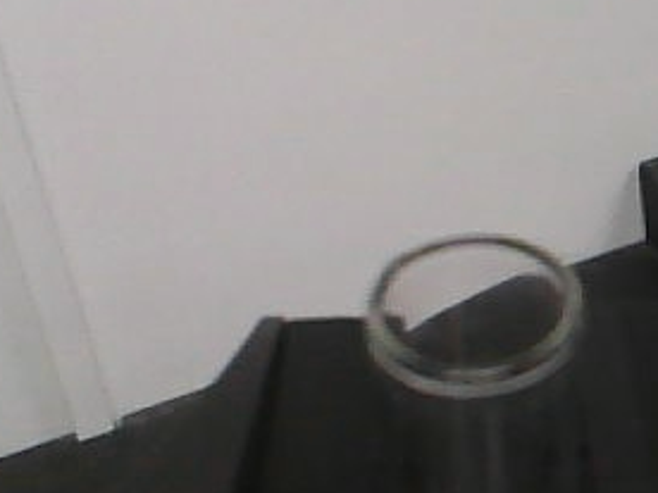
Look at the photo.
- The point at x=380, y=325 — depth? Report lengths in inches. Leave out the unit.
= 4
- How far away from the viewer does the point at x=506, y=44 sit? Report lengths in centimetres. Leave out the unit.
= 82
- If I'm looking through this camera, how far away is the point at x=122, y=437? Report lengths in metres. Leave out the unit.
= 0.83
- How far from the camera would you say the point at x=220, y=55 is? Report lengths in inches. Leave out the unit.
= 30
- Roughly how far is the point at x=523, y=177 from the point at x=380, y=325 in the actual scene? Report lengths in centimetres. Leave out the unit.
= 78
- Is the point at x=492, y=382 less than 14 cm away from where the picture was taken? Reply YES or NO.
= YES.
